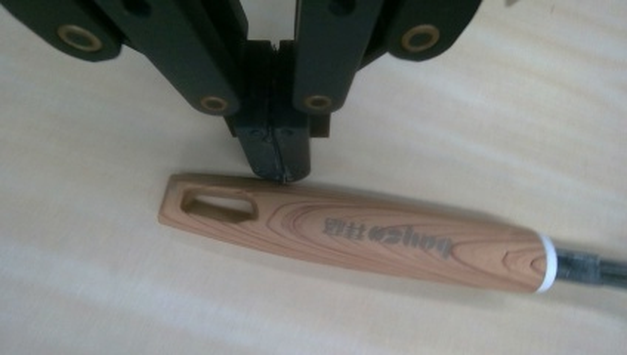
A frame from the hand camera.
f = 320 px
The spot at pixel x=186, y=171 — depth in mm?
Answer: 120 millimeters.
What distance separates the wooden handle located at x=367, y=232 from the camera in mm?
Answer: 109 millimeters.
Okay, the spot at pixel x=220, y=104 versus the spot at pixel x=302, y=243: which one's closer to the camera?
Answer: The spot at pixel x=220, y=104.
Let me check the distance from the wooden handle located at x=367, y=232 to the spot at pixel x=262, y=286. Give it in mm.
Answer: 42 millimeters.
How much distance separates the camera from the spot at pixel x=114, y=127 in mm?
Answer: 119 millimeters.
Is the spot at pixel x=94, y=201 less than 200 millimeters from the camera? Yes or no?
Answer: Yes.
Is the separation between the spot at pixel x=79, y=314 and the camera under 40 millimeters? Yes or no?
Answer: No.
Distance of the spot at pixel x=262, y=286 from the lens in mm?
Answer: 116 millimeters.
